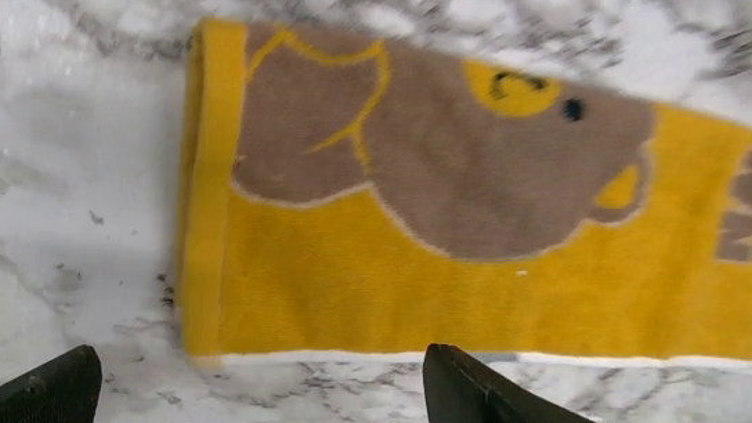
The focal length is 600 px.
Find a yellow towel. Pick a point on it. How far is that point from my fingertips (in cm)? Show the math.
Where the fingertips would meet: pixel (260, 357), depth ≈ 14.9 cm
Yellow towel: pixel (433, 198), depth ≈ 25.5 cm
Forward = object depth − fingertip depth = 25.5 − 14.9 = 10.6 cm
Right of the fingertips ≈ 6.8 cm
Down from the fingertips ≈ -5.4 cm
Distance = √(forward² + right² + down²) = √(10.6² + 6.8² + (-5.4)²) = 13.7 cm
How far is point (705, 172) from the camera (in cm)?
28.9
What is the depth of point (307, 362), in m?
0.264
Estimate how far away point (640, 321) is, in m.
0.303
